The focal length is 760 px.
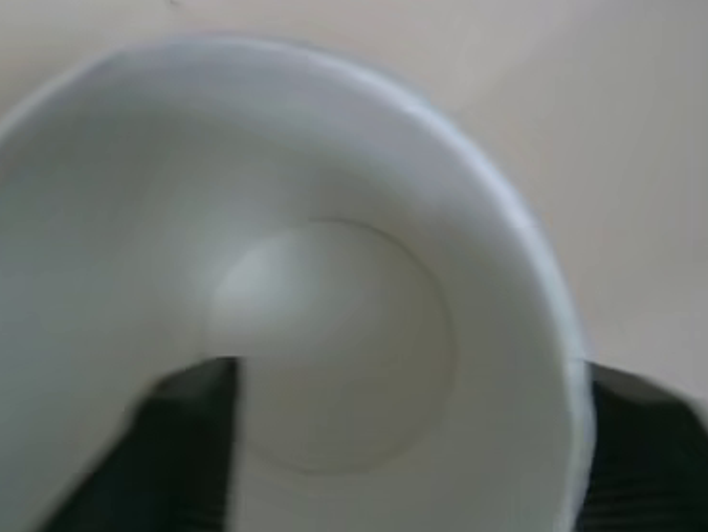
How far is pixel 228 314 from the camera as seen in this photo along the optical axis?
142 mm

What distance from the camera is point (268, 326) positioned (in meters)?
0.141

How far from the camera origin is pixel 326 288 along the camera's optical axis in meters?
0.142

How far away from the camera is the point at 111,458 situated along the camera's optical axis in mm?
70

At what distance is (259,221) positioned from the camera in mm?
136

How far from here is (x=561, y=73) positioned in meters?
0.192

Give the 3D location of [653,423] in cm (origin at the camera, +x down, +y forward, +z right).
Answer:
(1.5, 7.3, 2.9)

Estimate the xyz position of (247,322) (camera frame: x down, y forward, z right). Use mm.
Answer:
(11, 141, -20)

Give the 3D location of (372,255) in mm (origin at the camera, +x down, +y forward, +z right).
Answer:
(-2, 143, 3)

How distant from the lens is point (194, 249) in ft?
0.423

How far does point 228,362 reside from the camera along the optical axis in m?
0.082

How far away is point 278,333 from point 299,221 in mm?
21

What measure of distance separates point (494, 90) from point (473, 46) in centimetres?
1.3

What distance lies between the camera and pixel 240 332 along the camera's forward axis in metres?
0.141
